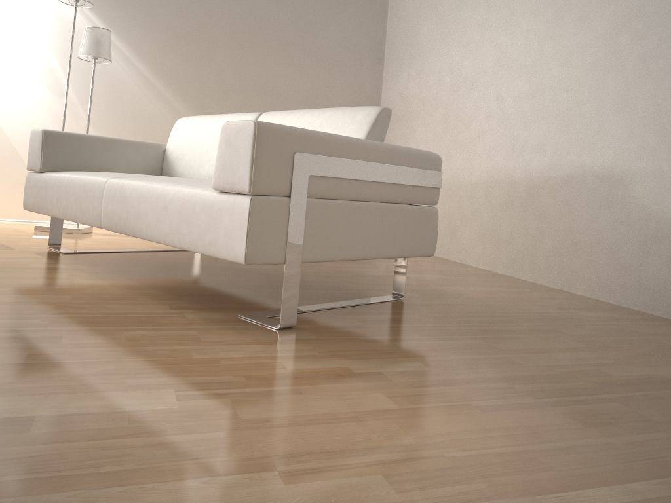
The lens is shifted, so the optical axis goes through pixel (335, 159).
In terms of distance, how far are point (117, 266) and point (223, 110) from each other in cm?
224

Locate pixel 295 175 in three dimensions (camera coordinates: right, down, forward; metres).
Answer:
(-0.11, 0.04, 1.63)

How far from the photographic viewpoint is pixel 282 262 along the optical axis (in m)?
1.61

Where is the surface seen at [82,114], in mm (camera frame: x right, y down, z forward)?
(-1841, -331, 4183)

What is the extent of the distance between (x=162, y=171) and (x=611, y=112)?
225 centimetres

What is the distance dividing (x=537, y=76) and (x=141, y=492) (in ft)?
9.52

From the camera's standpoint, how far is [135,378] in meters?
1.15

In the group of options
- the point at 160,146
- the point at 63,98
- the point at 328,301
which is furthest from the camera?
the point at 63,98

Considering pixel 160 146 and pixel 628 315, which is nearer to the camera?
pixel 628 315

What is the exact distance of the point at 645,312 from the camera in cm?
238

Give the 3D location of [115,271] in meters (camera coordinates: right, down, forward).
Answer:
(-0.90, 0.46, 2.34)

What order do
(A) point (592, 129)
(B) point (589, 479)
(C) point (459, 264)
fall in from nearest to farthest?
(B) point (589, 479)
(A) point (592, 129)
(C) point (459, 264)

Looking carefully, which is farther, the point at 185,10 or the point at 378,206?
the point at 185,10

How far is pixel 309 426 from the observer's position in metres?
0.98

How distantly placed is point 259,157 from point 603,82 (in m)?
1.90

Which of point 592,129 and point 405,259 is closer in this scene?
point 405,259

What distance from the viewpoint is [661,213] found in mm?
2356

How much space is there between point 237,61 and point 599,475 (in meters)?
4.09

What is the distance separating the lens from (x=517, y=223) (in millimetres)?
3185

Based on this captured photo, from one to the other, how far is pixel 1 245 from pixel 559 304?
262cm

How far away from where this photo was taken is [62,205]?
2.39 metres

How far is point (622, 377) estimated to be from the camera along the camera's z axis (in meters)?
1.42

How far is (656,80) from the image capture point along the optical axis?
244cm
